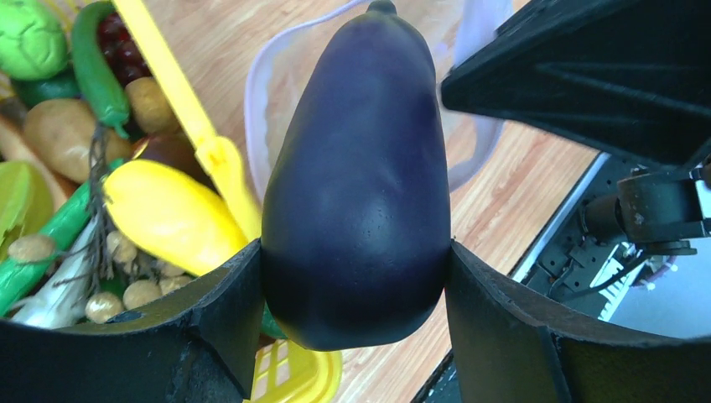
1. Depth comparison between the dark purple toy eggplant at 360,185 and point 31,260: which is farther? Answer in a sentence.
Point 31,260 is further.
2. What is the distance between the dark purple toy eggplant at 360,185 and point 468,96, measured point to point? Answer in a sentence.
It's about 5.2 cm.
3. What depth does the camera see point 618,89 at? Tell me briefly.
Around 10.2 cm.
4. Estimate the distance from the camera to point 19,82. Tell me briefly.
Approximately 35.8 cm.
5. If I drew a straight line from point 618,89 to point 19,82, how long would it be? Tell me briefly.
Approximately 49.5 cm.
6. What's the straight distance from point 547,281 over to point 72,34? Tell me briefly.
Straight line: 57.6 cm.
